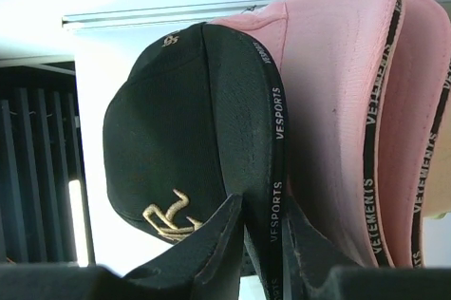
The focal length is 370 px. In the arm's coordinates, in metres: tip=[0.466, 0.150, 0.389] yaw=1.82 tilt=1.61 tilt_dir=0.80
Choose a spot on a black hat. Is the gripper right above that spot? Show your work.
Black hat: pixel (194, 133)
Where the gripper would land: (332, 203)
Offset right in the picture ≈ 0.017 m (as if seen from straight overhead; perspective puts the point's pixel left of the landing spot)
Offset up in the picture ≈ -0.033 m (as if seen from straight overhead; perspective puts the point's pixel above the landing spot)
Picture right, in the arm's axes = (cos(yaw), sin(yaw)) = (cos(1.82), sin(1.82)) = (-0.247, 0.969)
Picture up, in the arm's axes = (-sin(yaw), cos(yaw)) = (-0.969, -0.247)
Move = offset right × picture right + offset up × picture up = 0.017 × (-0.247, 0.969) + (-0.033) × (-0.969, -0.247) = (0.028, 0.025) m
New position = tip + move = (0.466, 0.150) + (0.028, 0.025) = (0.494, 0.175) m
Length of the move = √(0.028² + 0.025²) = 0.038 m
Lined up (within 0.02 m)? 0.038 ≥ 0.02, so no
